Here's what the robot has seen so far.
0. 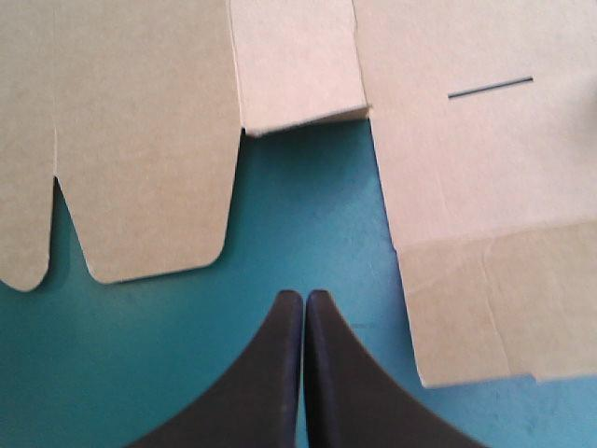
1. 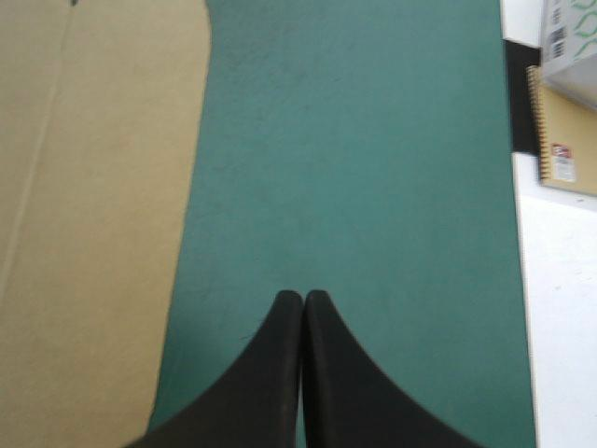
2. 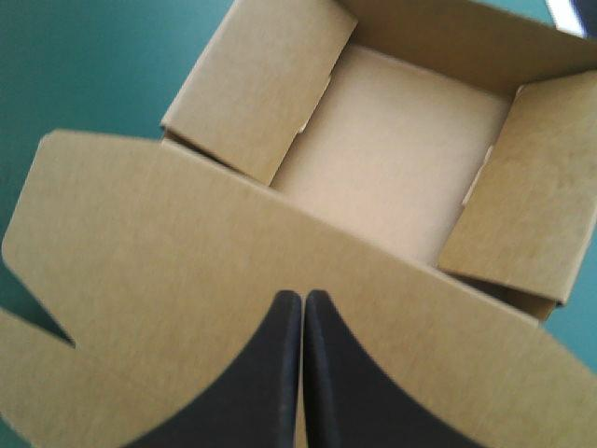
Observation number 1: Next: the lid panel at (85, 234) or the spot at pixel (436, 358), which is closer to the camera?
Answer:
The lid panel at (85, 234).
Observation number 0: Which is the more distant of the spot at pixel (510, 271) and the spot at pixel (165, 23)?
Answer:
The spot at pixel (165, 23).
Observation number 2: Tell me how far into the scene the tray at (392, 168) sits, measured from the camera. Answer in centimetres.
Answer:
About 41.1cm.
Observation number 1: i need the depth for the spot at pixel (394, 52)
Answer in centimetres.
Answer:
About 43.5cm.
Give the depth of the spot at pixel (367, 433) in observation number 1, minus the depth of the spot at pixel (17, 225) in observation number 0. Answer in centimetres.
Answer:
-35.1cm.
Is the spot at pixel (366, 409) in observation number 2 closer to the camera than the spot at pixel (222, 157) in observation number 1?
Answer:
Yes.
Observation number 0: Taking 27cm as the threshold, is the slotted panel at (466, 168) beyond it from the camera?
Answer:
Yes.
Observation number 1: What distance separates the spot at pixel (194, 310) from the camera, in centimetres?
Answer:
About 32.3cm.
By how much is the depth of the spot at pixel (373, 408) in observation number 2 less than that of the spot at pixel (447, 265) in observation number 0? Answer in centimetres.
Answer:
26.5cm.
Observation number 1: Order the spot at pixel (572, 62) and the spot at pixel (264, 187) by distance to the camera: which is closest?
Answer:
The spot at pixel (264, 187).
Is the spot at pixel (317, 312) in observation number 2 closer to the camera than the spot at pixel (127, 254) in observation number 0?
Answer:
Yes.
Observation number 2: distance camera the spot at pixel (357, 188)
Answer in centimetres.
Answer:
About 40.8cm.
